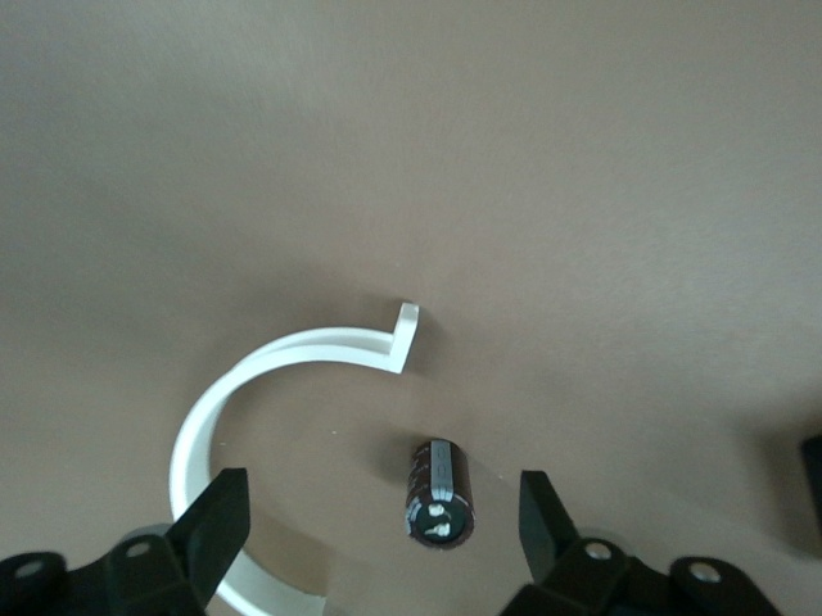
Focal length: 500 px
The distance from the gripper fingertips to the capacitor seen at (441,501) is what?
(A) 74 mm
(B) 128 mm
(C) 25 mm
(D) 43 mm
(D) 43 mm
